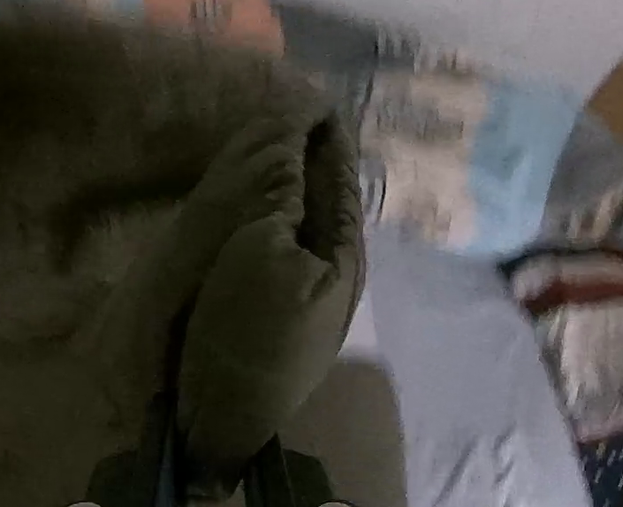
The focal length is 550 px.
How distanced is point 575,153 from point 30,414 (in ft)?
2.281

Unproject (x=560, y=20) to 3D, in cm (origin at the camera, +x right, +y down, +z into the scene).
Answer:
(55.9, -49.3, 101.8)

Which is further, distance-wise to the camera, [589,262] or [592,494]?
[589,262]

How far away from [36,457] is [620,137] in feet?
4.037

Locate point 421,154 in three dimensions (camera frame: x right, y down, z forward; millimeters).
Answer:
(132, -116, 632)

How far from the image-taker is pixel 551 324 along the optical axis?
72.3 cm

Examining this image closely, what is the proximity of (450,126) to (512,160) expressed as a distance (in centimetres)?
9.0

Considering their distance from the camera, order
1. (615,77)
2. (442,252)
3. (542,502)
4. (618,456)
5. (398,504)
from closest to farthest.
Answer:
(398,504)
(542,502)
(618,456)
(442,252)
(615,77)

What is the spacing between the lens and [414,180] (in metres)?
0.617

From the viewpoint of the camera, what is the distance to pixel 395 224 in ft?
2.045

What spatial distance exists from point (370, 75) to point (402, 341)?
1.084 feet

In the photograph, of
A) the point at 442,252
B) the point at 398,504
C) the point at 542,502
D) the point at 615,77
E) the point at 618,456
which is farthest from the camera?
the point at 615,77

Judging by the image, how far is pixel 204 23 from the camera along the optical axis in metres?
0.573

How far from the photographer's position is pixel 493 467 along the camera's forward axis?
48.6cm

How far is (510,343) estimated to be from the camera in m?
0.675

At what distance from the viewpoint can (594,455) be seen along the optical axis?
59.1 centimetres

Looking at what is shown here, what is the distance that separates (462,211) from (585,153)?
214 mm

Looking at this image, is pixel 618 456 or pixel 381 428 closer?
pixel 381 428

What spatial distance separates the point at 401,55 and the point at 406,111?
8.3 centimetres

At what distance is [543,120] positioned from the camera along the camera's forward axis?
0.675m

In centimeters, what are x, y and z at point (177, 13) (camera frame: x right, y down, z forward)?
(-14.1, -27.1, 55.7)

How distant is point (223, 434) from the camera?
0.319 ft

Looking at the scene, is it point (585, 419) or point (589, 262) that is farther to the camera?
point (589, 262)
